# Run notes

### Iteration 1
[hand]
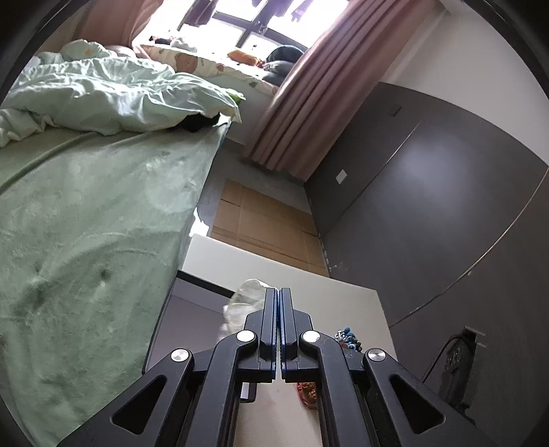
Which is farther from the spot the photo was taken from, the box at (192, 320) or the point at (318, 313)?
the point at (318, 313)
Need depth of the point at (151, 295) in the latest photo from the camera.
about 21.9 cm
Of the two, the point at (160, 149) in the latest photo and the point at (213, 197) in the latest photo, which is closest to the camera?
the point at (160, 149) in the latest photo

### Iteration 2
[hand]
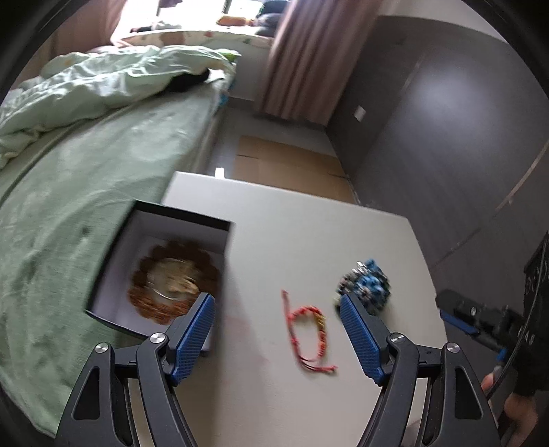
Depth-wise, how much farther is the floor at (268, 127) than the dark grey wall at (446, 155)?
about 80.6 cm
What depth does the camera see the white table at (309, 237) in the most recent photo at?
about 27.6 cm
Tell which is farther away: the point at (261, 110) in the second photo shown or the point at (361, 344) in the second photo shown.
the point at (261, 110) in the second photo shown
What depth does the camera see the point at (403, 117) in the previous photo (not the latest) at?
about 92.3 cm
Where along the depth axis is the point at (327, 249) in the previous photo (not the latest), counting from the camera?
about 125.4 cm
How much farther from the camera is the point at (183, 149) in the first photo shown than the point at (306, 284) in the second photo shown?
23.0 cm
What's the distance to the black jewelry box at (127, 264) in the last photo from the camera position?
about 16.7 cm
